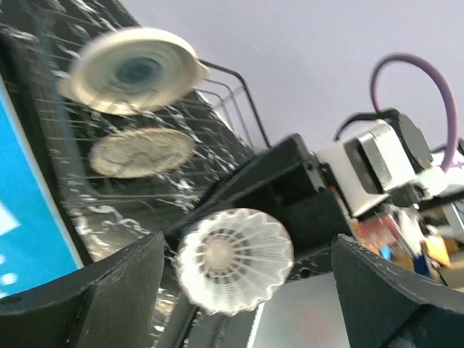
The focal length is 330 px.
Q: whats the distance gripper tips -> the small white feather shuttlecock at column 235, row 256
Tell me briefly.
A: Approximately 70 millimeters.
